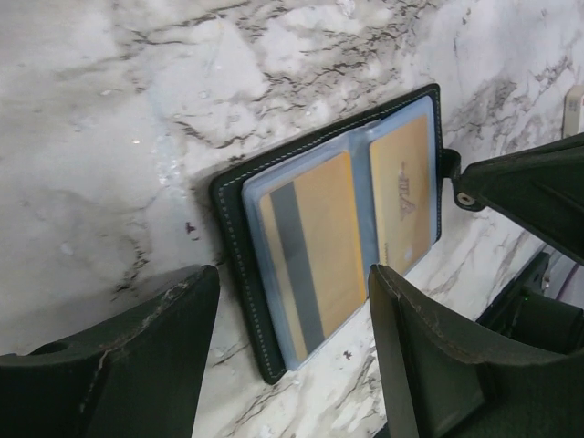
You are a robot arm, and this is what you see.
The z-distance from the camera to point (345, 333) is 224 mm.
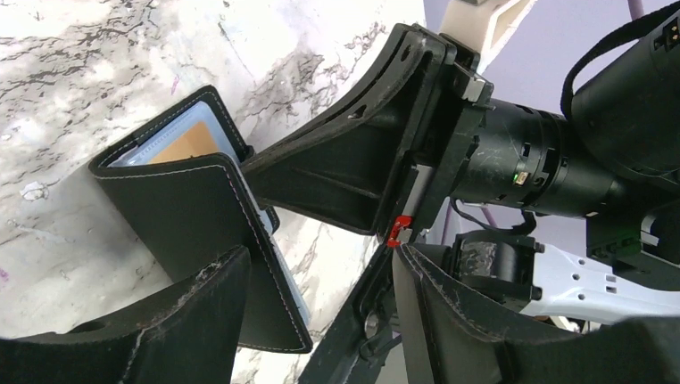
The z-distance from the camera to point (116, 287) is 174 mm.
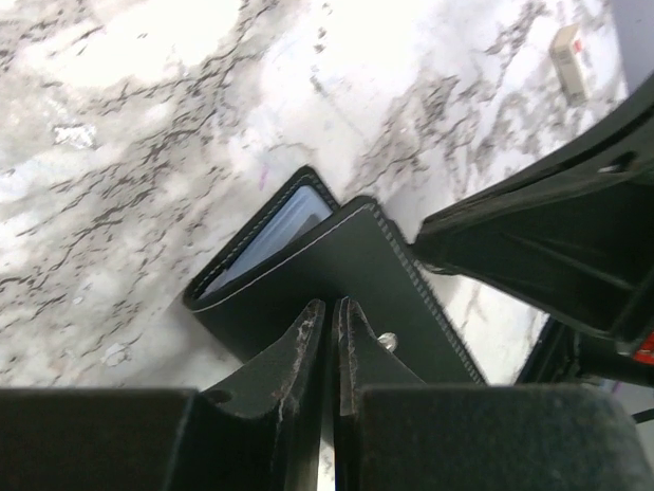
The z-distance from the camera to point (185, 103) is 163 mm.
